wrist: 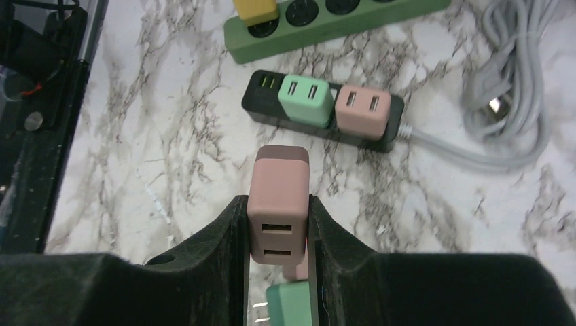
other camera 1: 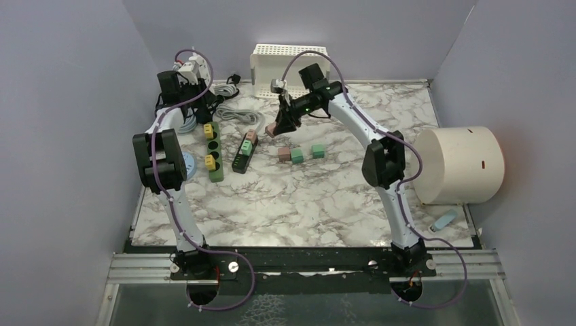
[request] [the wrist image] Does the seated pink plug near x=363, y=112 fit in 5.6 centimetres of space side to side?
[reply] yes
